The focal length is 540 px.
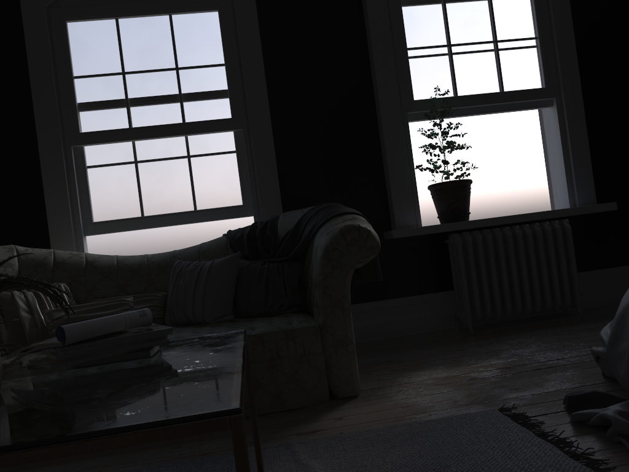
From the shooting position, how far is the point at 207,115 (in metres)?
4.49

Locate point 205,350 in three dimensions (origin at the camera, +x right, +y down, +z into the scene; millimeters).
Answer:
(-327, 311, 1632)

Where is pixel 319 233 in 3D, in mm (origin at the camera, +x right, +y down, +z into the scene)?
(32, -79, 3317)

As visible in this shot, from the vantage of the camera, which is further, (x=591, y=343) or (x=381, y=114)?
(x=381, y=114)

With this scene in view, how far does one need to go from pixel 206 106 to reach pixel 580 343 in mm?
3318

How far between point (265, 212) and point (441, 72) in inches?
77.6

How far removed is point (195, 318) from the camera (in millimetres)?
3445

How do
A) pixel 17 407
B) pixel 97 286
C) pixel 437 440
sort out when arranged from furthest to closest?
1. pixel 97 286
2. pixel 437 440
3. pixel 17 407

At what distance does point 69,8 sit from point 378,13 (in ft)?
8.27

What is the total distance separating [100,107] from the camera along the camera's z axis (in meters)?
4.39

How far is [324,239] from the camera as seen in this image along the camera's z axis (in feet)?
10.1

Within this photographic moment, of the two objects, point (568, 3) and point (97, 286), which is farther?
point (568, 3)

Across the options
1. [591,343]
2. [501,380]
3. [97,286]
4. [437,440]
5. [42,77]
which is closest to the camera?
[437,440]

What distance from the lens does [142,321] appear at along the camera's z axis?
171 cm

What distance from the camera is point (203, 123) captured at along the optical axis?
446cm

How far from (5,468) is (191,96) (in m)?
3.02

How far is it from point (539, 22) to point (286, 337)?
3782 mm

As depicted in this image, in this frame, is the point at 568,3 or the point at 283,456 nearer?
the point at 283,456

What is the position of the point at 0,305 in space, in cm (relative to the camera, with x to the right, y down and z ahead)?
(-92, 17, 160)

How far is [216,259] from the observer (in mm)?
3863

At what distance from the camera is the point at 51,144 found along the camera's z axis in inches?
169

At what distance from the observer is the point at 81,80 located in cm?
438

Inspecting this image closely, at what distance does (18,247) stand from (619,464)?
12.1ft
